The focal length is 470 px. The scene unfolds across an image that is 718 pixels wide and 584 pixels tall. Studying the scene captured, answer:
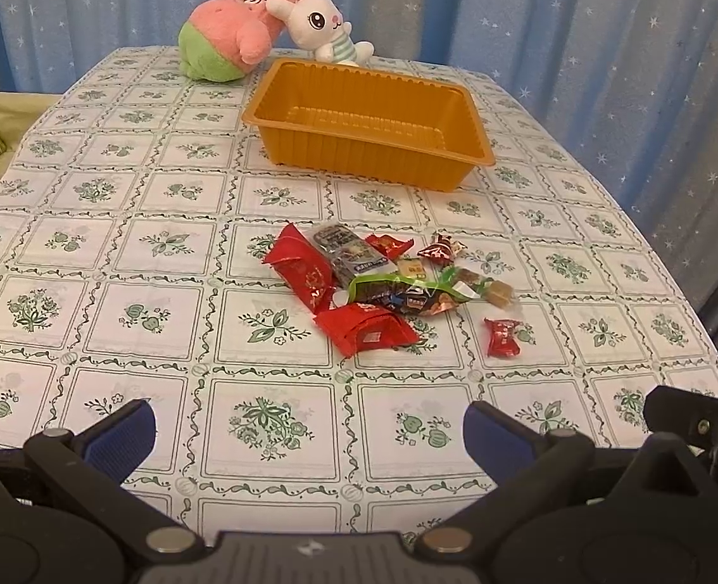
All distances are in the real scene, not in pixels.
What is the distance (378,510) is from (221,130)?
19.00 inches

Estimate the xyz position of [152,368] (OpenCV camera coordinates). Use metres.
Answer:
(-0.143, 0.054, 0.306)

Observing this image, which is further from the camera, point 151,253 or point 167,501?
point 151,253

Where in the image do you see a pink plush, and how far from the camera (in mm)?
[235,32], 599 mm

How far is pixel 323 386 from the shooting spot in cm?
32.2

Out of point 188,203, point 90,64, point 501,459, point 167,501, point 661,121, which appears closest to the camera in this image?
point 501,459

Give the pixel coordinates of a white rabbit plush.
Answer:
[320, 26]

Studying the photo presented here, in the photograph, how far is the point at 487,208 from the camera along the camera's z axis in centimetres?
52.2

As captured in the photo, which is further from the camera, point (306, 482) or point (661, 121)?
point (661, 121)

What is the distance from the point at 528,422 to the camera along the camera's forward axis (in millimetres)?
324

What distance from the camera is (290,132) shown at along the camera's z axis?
467mm

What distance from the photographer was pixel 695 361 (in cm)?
39.7

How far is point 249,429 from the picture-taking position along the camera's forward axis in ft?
0.95

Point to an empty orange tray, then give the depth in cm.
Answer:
[368,121], 62.5 cm

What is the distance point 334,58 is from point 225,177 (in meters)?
0.34

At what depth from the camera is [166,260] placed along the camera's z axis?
1.253ft

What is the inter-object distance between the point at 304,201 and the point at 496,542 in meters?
0.44

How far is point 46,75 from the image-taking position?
1065 millimetres

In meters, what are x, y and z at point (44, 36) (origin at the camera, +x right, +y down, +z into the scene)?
(-0.874, -0.738, 0.977)

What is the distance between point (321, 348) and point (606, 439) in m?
0.24
